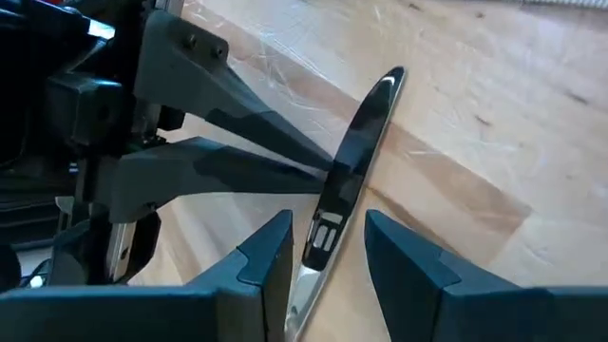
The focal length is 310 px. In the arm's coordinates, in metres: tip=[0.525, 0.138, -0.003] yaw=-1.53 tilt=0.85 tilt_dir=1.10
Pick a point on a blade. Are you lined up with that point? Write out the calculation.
Blade: at (366, 128)
Spot straight below the gripper: (343, 222)
Offset right in the picture ≈ 0.010 m
Offset up in the picture ≈ 0.033 m
Picture right, in the arm's axes = (cos(yaw), sin(yaw)) = (cos(-1.53), sin(-1.53)) = (0.041, -0.999)
Picture up, in the arm's axes = (-sin(yaw), cos(yaw)) = (0.999, 0.041)
Move = offset right * picture right + offset up * picture up = 0.010 * (0.041, -0.999) + 0.033 * (0.999, 0.041) = (0.033, -0.009) m
Goal = tip + move = (0.525, 0.138) + (0.033, -0.009) = (0.558, 0.129) m
Distance to move = sqrt(0.033^2 + (-0.009)^2) = 0.034 m
Lined up (within 0.02 m)? 0.034 >= 0.02, so no
